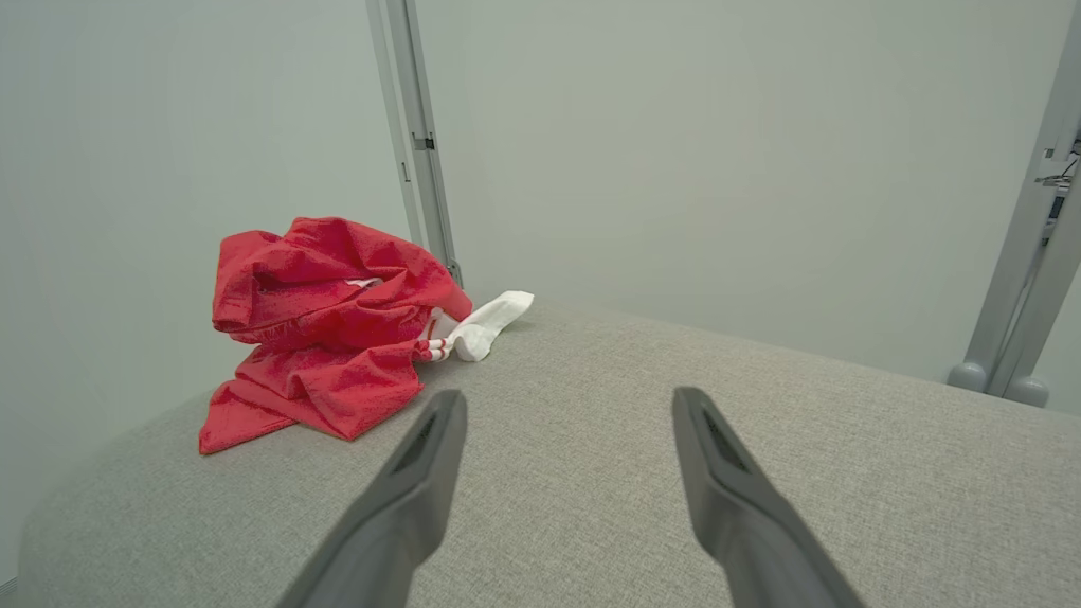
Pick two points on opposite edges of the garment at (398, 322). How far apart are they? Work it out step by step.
Physical size ≈ 24.5 cm
Edge pixels: (233, 338), (524, 310)
Size in the image = √((524 - 233)² + (338 - 310)²) = 292 px
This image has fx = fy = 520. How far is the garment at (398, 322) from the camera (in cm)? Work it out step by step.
Depth = focal length · physical size / size in the image = 520 · 24.5 / 292 = 43.6 cm
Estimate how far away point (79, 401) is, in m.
0.663
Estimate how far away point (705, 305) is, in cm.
86.3
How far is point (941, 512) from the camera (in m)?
0.271
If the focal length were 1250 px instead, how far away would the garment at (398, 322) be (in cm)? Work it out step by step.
Depth = focal length · physical size / size in the image = 1250 · 24.5 / 292 = 104.9 cm
